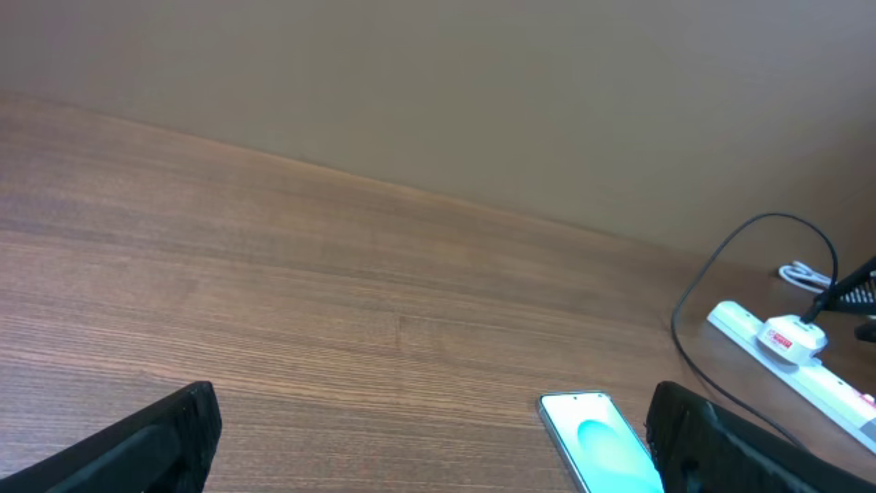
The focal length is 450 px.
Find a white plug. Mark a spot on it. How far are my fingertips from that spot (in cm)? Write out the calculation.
Where the fingertips would meet: pixel (434, 405), depth ≈ 9.5 cm
White plug: pixel (795, 340), depth ≈ 47.1 cm
Forward = object depth - fingertip depth = 47.1 - 9.5 = 37.6 cm
Right of the fingertips ≈ 38.4 cm
Down from the fingertips ≈ 6.5 cm
Straight-line distance = √(forward² + right² + down²) = √(37.6² + 38.4² + 6.5²) = 54.1 cm
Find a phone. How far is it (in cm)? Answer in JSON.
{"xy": [604, 452], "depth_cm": 31.4}
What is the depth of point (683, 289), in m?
0.617
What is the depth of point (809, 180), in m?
0.718
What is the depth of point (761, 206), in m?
0.733
